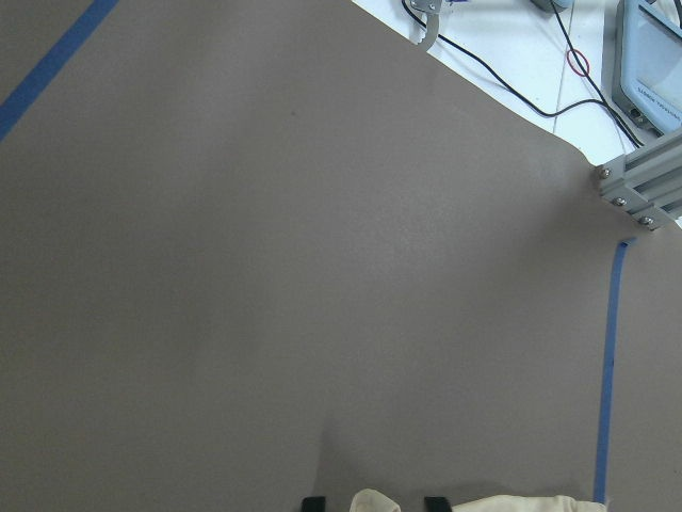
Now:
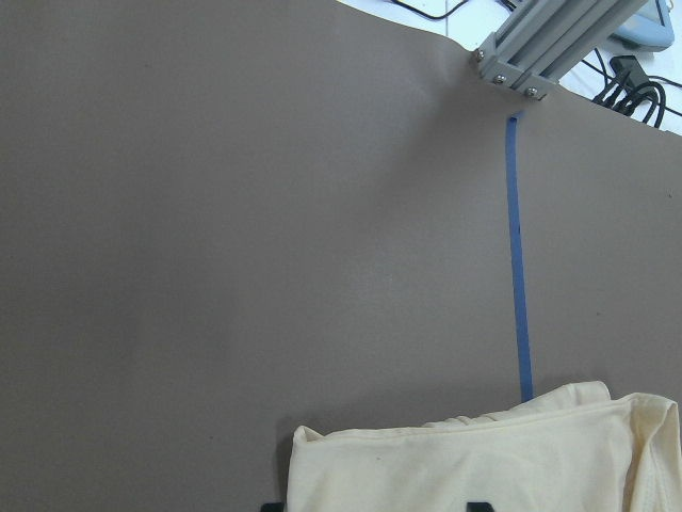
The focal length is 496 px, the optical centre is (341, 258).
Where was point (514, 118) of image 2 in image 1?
[624, 244]
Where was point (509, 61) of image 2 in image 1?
[636, 188]
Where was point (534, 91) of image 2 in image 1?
[650, 221]
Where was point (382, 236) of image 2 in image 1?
[481, 338]
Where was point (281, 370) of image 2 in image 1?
[361, 463]
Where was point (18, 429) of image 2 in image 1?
[96, 468]
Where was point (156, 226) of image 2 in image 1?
[271, 279]
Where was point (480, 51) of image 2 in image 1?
[605, 169]
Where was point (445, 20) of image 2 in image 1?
[554, 119]
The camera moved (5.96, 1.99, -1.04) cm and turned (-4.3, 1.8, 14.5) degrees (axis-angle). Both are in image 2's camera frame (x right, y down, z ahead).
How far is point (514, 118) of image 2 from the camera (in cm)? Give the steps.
In image 1: (624, 244)
Lens distortion: small
Without the rotation = (624, 244) rotated by (4.3, -1.8, -14.5) degrees = (590, 139)
Shift in x = 590 − 514 = 76 px
Pixels from centre = 590 − 341 = 249 px
Depth = (focal length × move right − pixels from centre × move ahead) ÷ shift = (496 × 5.96 − 249 × (-1.04)) ÷ 76 = (2956.16 − (-258.96)) ÷ 76 = 3215.12 ÷ 76 = 42.3 cm
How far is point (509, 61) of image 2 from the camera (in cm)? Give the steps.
In image 1: (636, 188)
Lens distortion: small
Without the rotation = (636, 188) rotated by (4.3, -1.8, -14.5) degrees = (589, 81)
Shift in x = 589 − 509 = 80 px
Pixels from centre = 589 − 341 = 248 px
Depth = (focal length × move right − pixels from centre × move ahead) ÷ shift = (496 × 5.96 − 248 × (-1.04)) ÷ 80 = (2956.16 − (-257.92)) ÷ 80 = 3214.08 ÷ 80 = 40.2 cm
